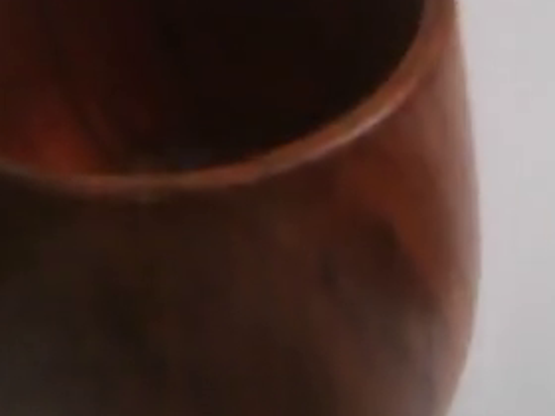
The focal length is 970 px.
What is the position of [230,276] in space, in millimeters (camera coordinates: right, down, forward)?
(-5, 7, 97)

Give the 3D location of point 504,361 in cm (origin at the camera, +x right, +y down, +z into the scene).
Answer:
(3.7, 2.5, 17.0)

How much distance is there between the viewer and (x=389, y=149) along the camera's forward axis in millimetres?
98

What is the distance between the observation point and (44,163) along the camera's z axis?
0.464ft

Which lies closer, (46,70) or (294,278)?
(294,278)

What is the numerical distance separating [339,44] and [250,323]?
54mm

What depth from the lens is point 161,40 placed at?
5.81 inches

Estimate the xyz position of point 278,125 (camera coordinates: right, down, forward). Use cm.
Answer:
(0.0, -1.3, 15.7)

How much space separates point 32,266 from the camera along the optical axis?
9.8 centimetres

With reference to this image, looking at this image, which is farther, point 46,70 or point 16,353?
point 46,70

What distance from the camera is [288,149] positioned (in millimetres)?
93

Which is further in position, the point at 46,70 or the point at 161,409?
the point at 46,70

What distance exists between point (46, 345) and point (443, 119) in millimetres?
49

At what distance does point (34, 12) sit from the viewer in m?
0.131

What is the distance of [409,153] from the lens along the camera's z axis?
0.332ft

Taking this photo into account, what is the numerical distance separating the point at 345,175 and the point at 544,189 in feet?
0.360

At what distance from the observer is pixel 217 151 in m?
0.161

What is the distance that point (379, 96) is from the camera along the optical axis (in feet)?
0.319

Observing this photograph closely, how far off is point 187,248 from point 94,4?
0.058 m
